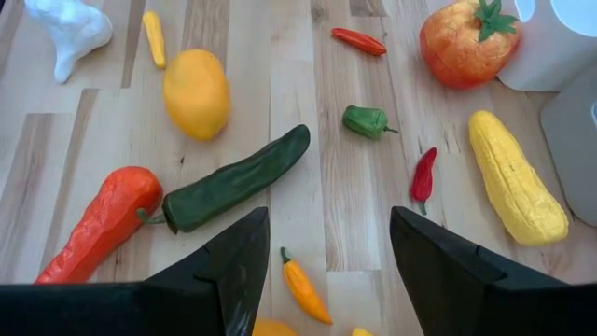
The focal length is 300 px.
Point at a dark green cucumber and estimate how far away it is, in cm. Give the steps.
Position in the image: (235, 179)
Opposite edges: (157, 223), (309, 144)
Size in the image = √((309 − 157)² + (223 − 144)²) = 171 px
True size ≈ 13.4 cm
Distance = focal length × true size ÷ size in the image = 300 × 13.4 ÷ 171 = 23.5 cm
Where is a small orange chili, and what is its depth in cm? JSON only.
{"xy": [302, 285], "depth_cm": 22.3}
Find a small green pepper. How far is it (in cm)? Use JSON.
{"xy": [367, 120], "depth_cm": 26.2}
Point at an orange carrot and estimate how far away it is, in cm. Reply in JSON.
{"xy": [98, 224], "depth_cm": 21.3}
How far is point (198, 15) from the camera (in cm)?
31.9
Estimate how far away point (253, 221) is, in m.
0.092
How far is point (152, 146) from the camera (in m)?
0.267
